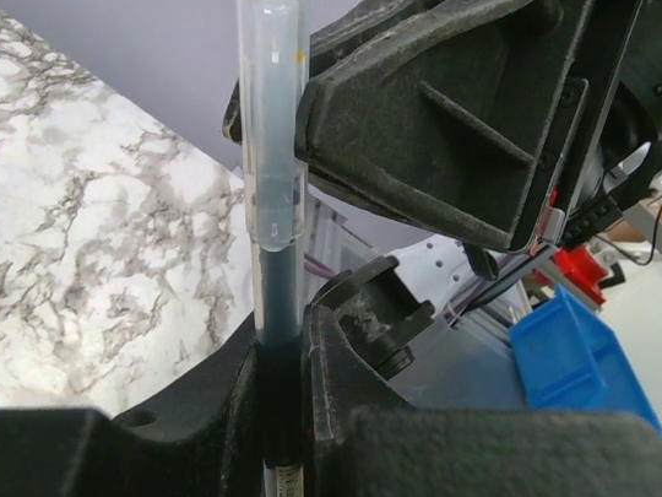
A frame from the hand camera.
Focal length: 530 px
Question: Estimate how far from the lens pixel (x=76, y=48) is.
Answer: 614 mm.

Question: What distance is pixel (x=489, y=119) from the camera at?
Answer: 145 mm.

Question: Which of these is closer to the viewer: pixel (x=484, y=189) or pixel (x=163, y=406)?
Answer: Pixel (x=163, y=406).

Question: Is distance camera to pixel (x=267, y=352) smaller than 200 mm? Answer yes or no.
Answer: Yes.

